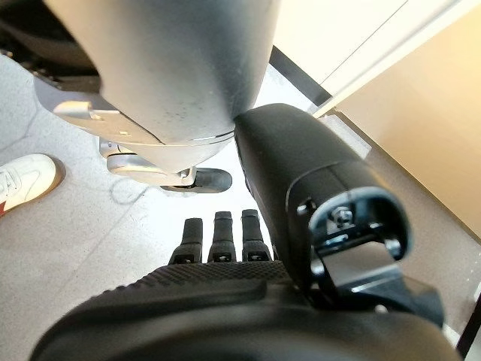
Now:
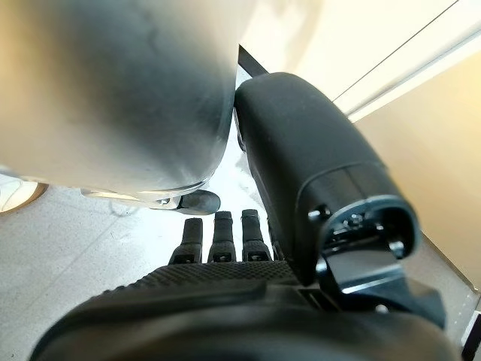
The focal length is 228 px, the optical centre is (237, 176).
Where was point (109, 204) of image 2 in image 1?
[126, 188]
